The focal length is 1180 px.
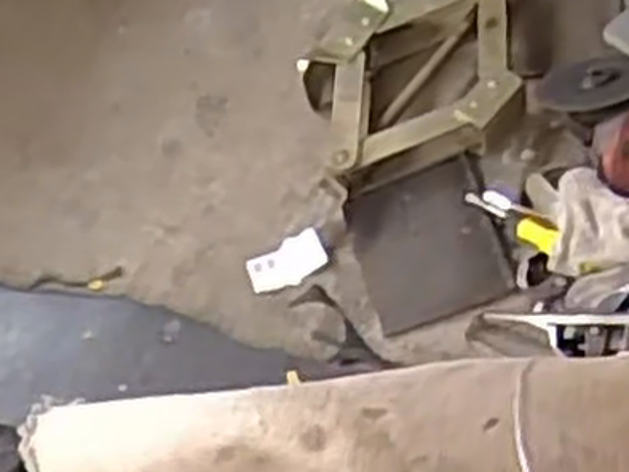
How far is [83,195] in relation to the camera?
101.1 centimetres

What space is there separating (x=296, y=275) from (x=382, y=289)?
72mm

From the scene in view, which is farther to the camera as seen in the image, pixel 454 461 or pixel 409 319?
pixel 409 319

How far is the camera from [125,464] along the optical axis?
45.6 cm

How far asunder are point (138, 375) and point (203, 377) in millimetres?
49

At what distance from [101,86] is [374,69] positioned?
0.258 meters

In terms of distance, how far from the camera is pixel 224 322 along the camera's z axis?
936 millimetres

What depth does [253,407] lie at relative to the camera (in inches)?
16.94

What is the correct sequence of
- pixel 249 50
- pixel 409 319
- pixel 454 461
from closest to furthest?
pixel 454 461
pixel 409 319
pixel 249 50

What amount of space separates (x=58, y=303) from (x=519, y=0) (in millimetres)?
453

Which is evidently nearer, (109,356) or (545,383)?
(545,383)

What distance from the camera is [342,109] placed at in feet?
3.057

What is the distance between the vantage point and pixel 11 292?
3.174 ft

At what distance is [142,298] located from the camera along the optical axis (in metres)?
0.956

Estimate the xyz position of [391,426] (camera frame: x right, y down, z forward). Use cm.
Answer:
(2.7, 6.5, 41.2)

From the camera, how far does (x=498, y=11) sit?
3.135 feet

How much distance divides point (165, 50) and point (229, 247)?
22.9cm

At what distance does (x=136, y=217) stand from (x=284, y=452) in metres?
0.601

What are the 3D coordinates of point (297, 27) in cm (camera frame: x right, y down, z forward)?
(-1.5, -18.6, 104.7)

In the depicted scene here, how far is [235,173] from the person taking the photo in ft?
3.303

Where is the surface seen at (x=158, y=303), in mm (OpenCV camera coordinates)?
(-121, 52, 951)

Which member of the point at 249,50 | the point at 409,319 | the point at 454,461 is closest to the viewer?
the point at 454,461

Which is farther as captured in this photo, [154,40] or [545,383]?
[154,40]
